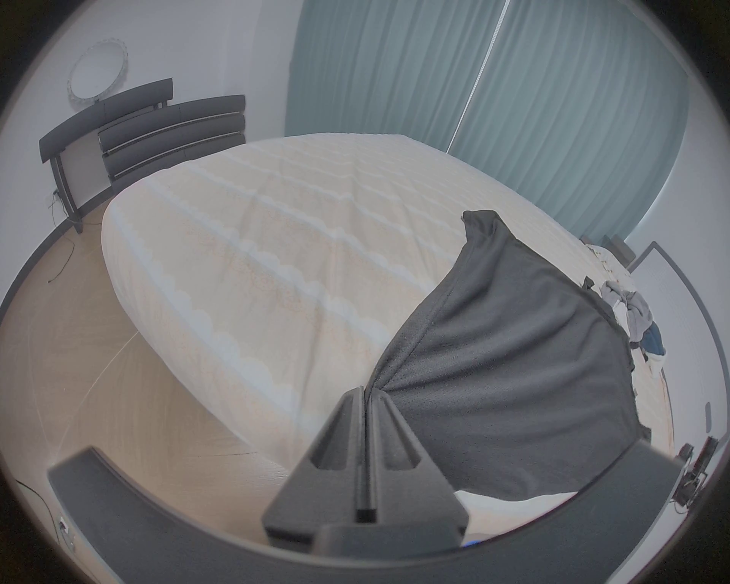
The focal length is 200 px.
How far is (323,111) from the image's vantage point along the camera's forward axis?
1.374 meters

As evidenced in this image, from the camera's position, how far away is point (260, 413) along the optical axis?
99mm

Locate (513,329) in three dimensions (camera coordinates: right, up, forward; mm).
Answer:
(145, -36, 162)

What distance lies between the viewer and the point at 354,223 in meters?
0.227

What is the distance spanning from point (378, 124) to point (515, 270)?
5.585 feet

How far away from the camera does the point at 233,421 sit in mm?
100

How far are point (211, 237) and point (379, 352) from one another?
7.50 inches

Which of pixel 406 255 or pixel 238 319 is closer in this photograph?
pixel 238 319

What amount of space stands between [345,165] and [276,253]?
0.293 meters

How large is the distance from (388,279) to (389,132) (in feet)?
5.595

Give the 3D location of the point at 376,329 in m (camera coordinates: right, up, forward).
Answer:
(0.009, -0.029, 0.146)

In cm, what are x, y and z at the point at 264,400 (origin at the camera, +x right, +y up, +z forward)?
(-6.0, -6.6, 10.2)

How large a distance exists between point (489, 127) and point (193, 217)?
1.700 metres

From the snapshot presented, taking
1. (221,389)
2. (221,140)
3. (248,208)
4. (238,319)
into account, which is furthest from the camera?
(221,140)

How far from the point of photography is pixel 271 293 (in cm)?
14.3

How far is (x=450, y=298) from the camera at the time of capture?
0.549 ft

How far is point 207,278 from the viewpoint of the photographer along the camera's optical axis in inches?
5.33

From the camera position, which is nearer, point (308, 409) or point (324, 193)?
point (308, 409)

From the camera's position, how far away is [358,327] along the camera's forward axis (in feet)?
0.472

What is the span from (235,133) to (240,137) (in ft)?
0.249

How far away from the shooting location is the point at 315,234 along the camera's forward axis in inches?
7.80

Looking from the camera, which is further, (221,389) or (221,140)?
(221,140)

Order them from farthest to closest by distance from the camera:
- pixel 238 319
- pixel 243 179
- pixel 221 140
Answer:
pixel 221 140, pixel 243 179, pixel 238 319
